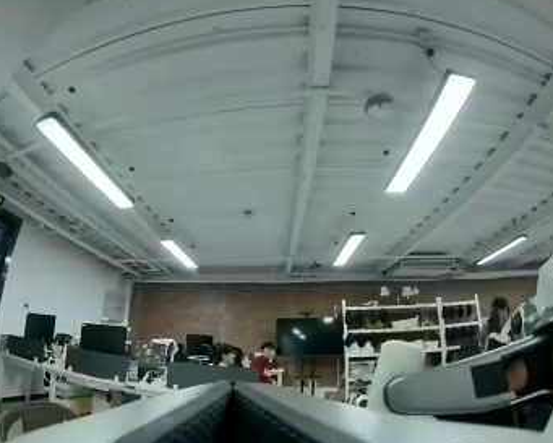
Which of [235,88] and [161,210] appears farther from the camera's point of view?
[161,210]

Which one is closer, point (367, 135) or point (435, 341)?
point (367, 135)

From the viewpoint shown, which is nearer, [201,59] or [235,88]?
[201,59]

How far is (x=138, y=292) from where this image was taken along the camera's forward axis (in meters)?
4.307

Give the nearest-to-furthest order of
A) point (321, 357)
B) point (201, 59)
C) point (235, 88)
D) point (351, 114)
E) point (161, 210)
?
point (201, 59), point (235, 88), point (351, 114), point (161, 210), point (321, 357)

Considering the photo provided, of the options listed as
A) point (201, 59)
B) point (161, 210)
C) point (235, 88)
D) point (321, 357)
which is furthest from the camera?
point (321, 357)

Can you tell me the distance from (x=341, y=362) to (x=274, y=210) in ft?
9.876

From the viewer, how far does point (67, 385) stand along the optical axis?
5.129ft

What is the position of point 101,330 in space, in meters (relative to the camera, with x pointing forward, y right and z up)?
(1.840, -1.694, -1.034)

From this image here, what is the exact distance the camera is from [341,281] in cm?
471.8

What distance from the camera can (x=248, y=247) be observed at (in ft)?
13.946

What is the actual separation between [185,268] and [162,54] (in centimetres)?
383.4

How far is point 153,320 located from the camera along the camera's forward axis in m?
4.111

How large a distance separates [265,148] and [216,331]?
3413mm

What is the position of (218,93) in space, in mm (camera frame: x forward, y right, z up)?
(1715, -393, 956)

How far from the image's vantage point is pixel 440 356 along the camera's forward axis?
13.055 ft

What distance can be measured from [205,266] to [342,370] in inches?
126.83

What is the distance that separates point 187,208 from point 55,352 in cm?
236.5

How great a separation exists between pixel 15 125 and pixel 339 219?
3.888 metres

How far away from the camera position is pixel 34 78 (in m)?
1.176

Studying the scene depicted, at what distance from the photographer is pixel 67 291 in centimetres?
295.9

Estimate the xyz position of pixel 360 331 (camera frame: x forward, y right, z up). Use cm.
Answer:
(405.0, 155.2, -188.2)

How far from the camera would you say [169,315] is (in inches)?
165.09
